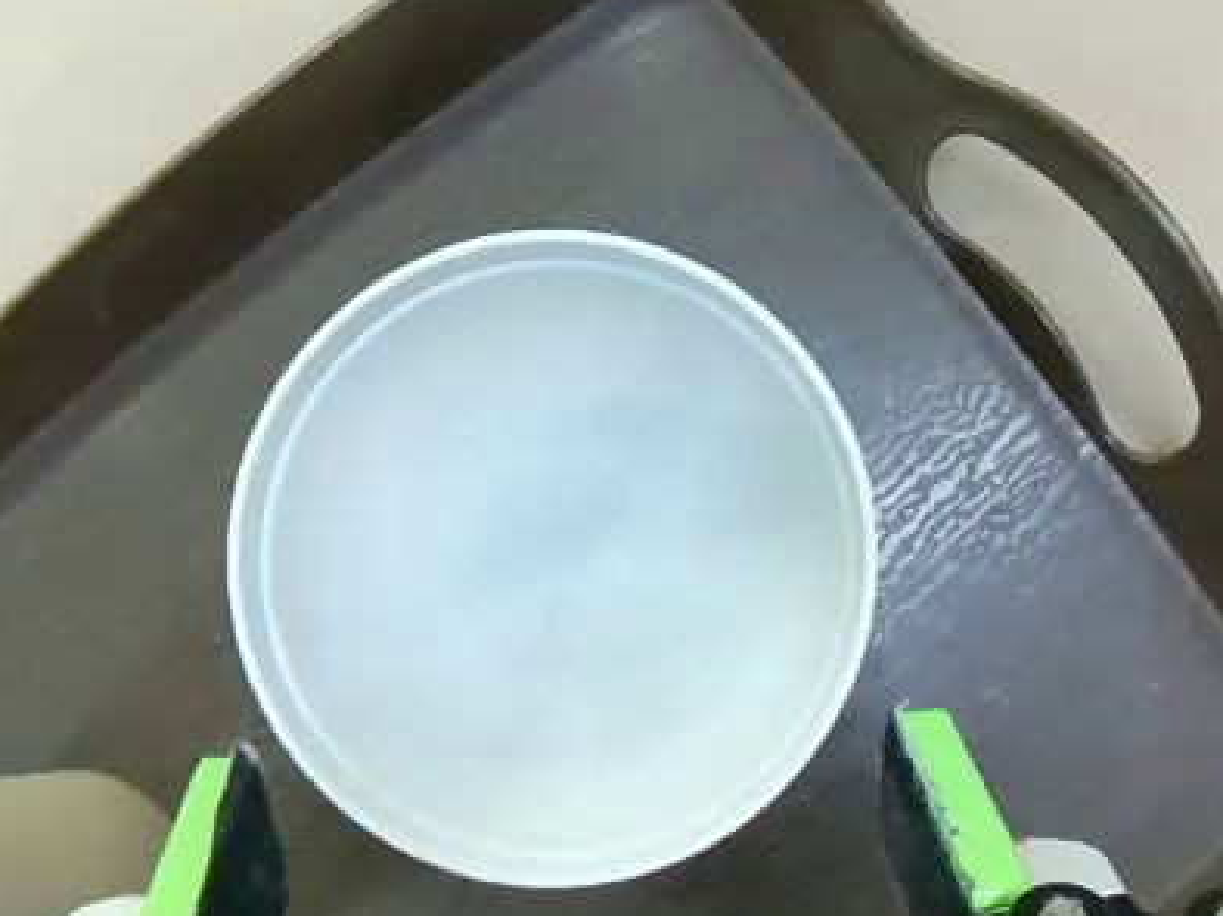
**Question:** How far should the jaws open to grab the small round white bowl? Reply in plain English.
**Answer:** The span of the small round white bowl from edge to edge is 12cm.

